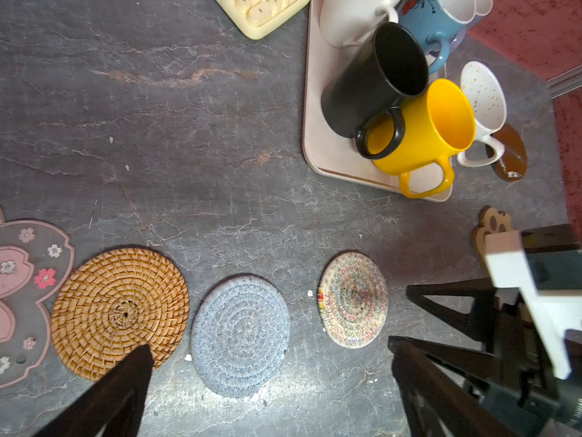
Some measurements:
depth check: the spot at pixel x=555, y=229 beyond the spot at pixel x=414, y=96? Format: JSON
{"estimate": false}

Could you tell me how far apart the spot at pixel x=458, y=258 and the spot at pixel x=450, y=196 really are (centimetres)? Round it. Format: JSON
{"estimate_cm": 10}

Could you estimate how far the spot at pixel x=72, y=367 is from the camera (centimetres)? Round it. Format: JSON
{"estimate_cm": 19}

